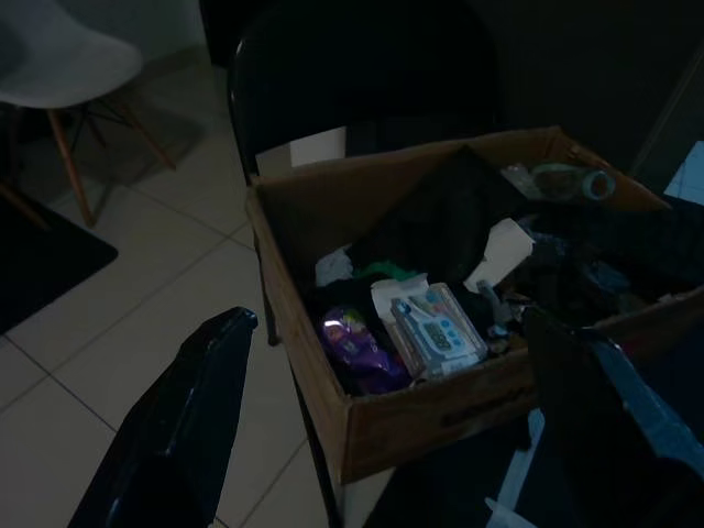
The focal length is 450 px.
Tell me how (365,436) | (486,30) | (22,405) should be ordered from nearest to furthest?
1. (365,436)
2. (486,30)
3. (22,405)

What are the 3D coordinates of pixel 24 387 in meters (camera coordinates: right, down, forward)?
(-0.727, 0.275, 0.998)

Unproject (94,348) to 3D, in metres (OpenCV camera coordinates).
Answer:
(-0.620, 0.203, 1.076)

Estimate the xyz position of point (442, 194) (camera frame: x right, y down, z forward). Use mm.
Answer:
(112, -88, 578)

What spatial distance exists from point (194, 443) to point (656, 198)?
25.19 inches

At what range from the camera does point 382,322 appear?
0.444 metres

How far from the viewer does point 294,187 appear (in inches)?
21.95

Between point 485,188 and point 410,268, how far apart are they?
0.435ft

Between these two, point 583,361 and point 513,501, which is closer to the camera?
point 583,361

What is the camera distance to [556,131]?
66.8 centimetres

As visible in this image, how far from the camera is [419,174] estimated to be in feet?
2.051

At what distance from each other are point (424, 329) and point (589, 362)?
1.092 ft

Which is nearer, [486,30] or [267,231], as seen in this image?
[267,231]

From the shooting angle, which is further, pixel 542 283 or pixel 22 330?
pixel 22 330

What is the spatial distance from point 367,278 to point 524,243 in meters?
0.168

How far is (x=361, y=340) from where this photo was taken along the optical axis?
0.411 meters

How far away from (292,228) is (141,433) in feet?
1.760

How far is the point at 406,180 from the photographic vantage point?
623 millimetres

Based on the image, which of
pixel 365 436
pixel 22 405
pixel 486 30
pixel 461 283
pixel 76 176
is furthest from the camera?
pixel 76 176

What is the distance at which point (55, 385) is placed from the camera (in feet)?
3.292

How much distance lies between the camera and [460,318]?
42.3 cm

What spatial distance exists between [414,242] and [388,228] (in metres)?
0.052

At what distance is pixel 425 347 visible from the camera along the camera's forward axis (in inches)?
15.40
